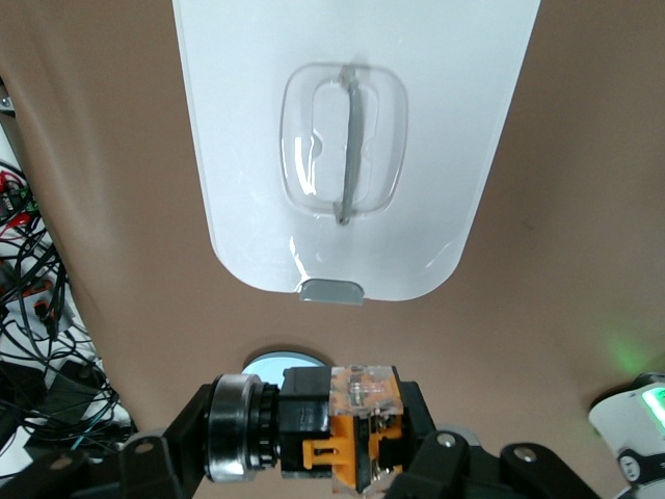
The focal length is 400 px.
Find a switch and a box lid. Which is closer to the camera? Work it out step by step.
Switch: at (333, 426), depth ~ 13.1 cm
Box lid: at (249, 103), depth ~ 30.1 cm
Comparison: 13.1 < 30.1
Closer to the camera: switch
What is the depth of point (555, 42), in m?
0.399
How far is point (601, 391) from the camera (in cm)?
74.2
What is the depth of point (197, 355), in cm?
74.0
